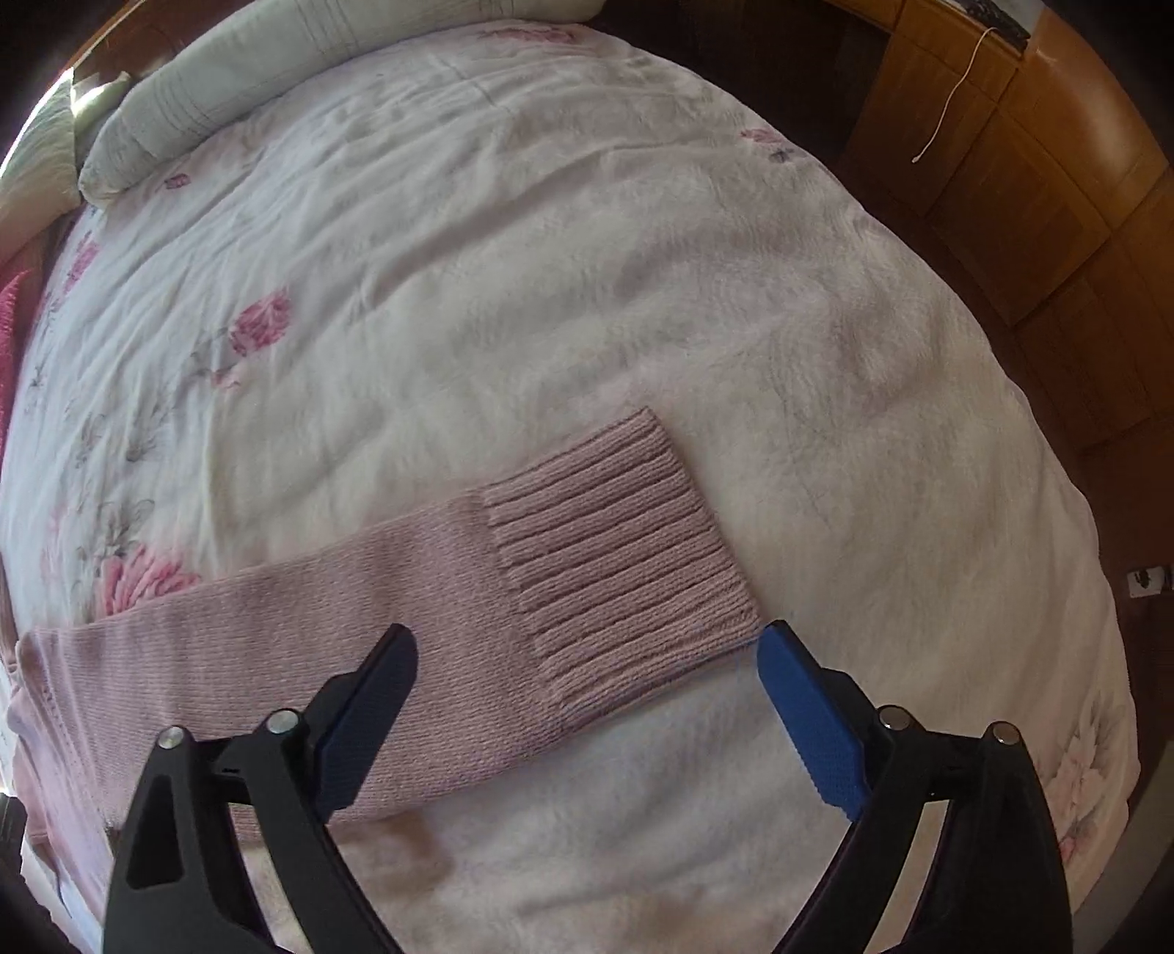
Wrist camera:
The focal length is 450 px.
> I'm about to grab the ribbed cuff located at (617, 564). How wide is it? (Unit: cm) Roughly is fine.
roughly 7 centimeters
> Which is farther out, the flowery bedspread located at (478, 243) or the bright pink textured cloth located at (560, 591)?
That's the flowery bedspread.
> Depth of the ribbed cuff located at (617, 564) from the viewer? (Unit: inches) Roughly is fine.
It's about 6 inches away.
